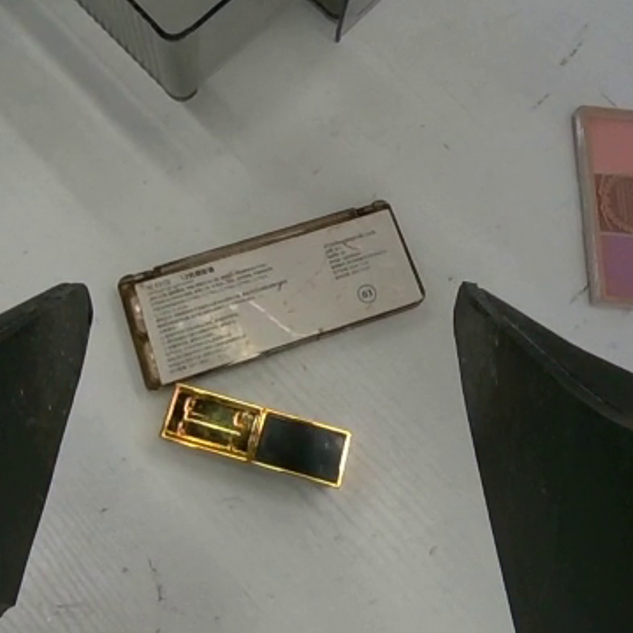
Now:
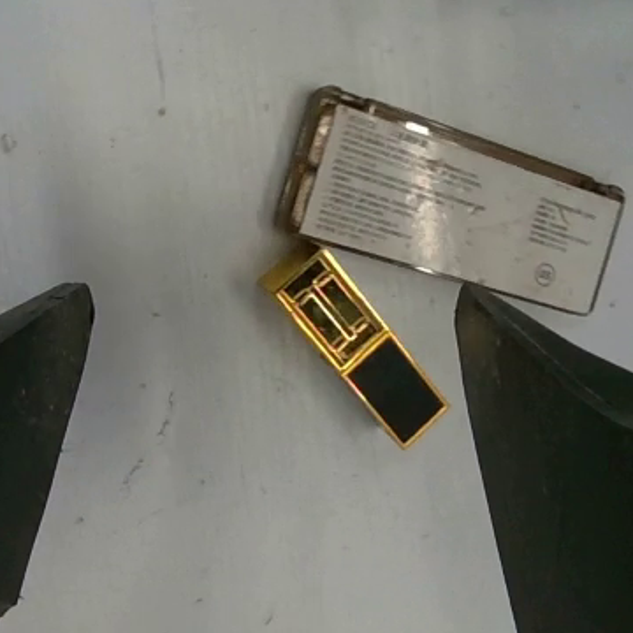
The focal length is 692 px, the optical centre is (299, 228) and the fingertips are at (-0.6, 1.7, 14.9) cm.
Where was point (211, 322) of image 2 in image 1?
[147, 489]
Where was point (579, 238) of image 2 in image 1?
[374, 252]
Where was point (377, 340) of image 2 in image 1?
[260, 420]
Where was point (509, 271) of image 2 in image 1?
[336, 309]
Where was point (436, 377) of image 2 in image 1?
[326, 416]
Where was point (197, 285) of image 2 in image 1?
[122, 469]
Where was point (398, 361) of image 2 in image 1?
[284, 425]
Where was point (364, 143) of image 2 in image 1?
[169, 296]
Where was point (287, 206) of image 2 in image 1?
[144, 372]
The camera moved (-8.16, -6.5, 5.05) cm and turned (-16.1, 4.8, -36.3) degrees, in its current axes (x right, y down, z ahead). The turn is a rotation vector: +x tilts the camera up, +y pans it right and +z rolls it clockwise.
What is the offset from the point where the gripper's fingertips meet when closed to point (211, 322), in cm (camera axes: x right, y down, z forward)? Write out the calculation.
In image 1: (147, 489)
Lens distortion: small
Corrected for the turn = (147, 489) rotated by (16.1, -4.8, 36.3) degrees = (30, 146)
Shift in x = 30 - 211 = -181 px
Pixels from centre = 30 - 299 = -269 px
Depth = (focal length * move right - pixels from centre * move ahead) / shift = (692 * (-8.16) - (-269) * 5.05) / (-181) = (-5646.72 - (-1358.45)) / (-181) = -4288.27 / (-181) = 23.7 cm
Right of the camera = (x - centre x) * depth / focal length = (211 - 299) * 23.7 / 692 = -3.0 cm
Down from the camera = (y - centre y) * depth / focal length = (322 - 228) * 23.7 / 692 = 3.2 cm
From the fingertips = (right, down, depth) - fingertips = (-3.0, 3.2, 23.7) - (-0.6, 1.7, 14.9) = (-2.4, 1.5, 8.8) cm
If I closed now, would that point be between the fingertips? no
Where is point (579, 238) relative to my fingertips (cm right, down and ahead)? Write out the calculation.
In image 1: (374, 252)
Lens distortion: small
Corrected for the turn = (374, 252) rotated by (16.1, -4.8, 36.3) degrees = (352, 91)
Shift in x = 352 - 579 = -227 px
Pixels from centre = 352 - 299 = 53 px
Depth = (focal length * move right - pixels from centre * move ahead) / shift = (692 * (-8.16) - 53 * 5.05) / (-227) = (-5646.72 - 267.65) / (-227) = -5914.37 / (-227) = 26.1 cm
Right of the camera = (x - centre x) * depth / focal length = (579 - 299) * 26.1 / 692 = 10.6 cm
Down from the camera = (y - centre y) * depth / focal length = (238 - 228) * 26.1 / 692 = 0.4 cm
From the fingertips = (right, down, depth) - fingertips = (10.6, 0.4, 26.1) - (-0.6, 1.7, 14.9) = (11.2, -1.3, 11.2) cm
If I closed now, would that point be between the fingertips? no
